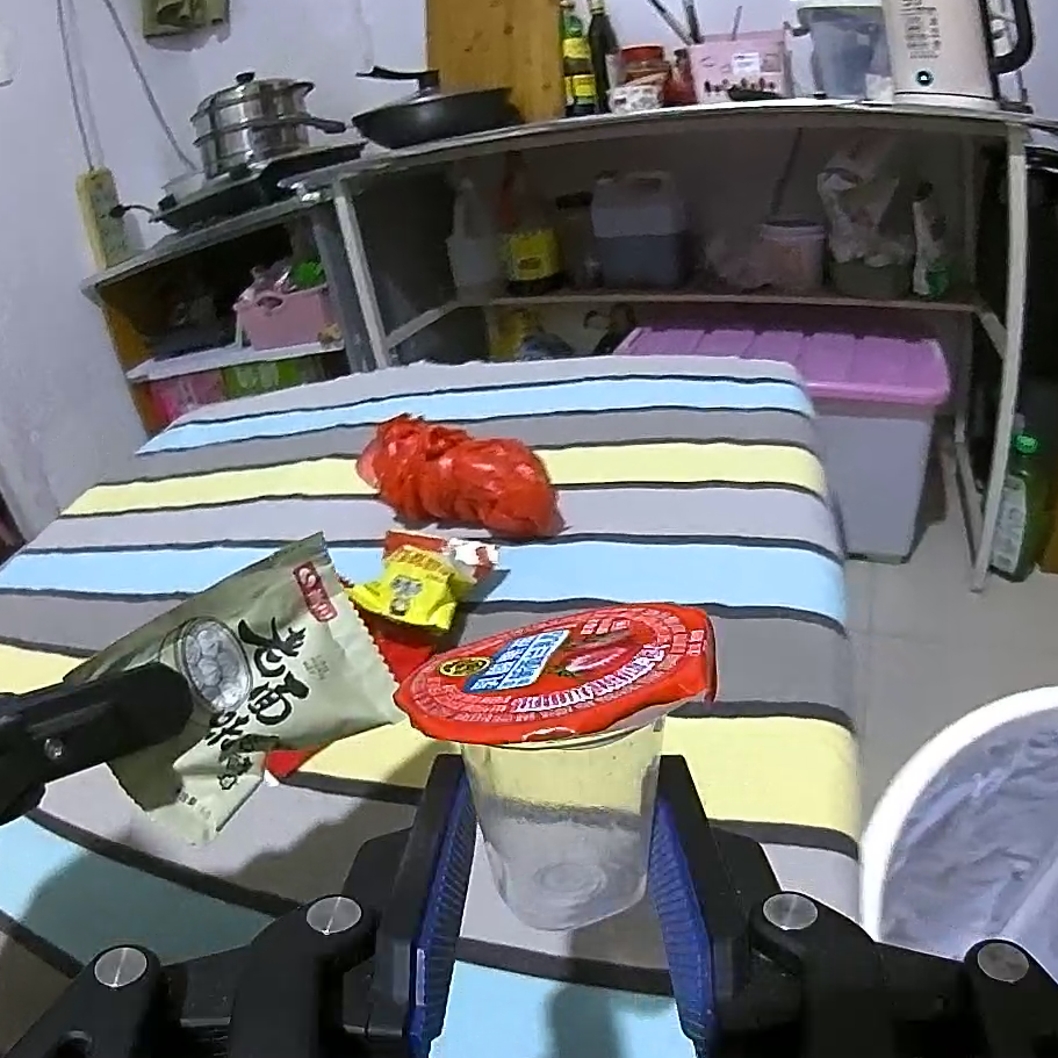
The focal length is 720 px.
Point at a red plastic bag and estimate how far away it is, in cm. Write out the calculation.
Position in the image: (431, 472)
Endpoints: (452, 522), (472, 437)
Apparent size = √((472 − 452)² + (522 − 437)²) = 87 px
Actual size ≈ 4.6 cm
Distance from the camera = focal length × actual size ÷ apparent size = 720 × 4.6 ÷ 87 = 38.1 cm
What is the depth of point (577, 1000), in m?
0.17
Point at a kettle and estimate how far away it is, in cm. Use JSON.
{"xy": [941, 48], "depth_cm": 56.3}
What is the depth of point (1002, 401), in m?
0.82
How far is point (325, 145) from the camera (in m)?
1.15
